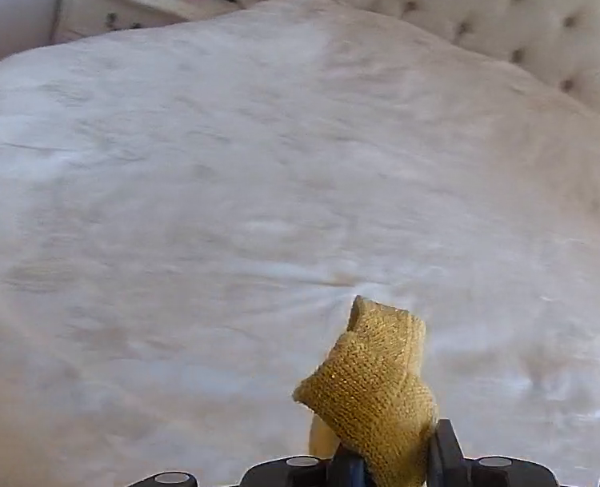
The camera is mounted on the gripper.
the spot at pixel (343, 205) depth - 72 cm
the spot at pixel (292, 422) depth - 42 cm
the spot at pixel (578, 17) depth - 138 cm
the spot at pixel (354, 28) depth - 134 cm
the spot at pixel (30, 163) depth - 56 cm
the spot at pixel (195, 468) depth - 36 cm
